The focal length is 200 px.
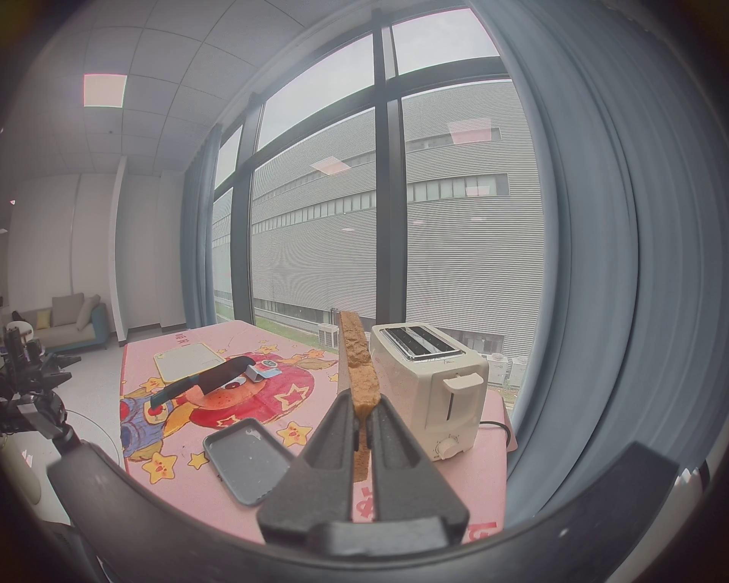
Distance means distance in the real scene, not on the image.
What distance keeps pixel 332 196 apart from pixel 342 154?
0.870ft

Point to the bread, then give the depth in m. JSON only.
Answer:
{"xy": [358, 380], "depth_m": 0.085}

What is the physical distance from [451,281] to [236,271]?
1725 mm

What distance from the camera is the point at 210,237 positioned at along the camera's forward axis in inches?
73.07

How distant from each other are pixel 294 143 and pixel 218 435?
1.690 m

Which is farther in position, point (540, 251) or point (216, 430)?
point (540, 251)

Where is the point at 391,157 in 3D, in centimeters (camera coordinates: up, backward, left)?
(57.2, -73.6, -11.7)

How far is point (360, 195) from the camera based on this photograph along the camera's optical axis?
3.228 feet

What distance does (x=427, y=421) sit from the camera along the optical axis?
0.212m

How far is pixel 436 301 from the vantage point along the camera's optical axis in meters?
0.799

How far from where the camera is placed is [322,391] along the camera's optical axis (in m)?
0.425

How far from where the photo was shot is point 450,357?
25.6 centimetres

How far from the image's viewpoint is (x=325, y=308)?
120.9cm

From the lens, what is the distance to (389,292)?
0.793 m

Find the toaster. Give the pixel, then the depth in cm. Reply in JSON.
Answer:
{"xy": [429, 386], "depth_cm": 21.4}

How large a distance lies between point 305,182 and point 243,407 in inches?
51.29

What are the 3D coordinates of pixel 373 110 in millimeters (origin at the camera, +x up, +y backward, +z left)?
(1023, -868, -57)

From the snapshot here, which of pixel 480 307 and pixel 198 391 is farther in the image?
pixel 480 307

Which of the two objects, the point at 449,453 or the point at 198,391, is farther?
the point at 198,391
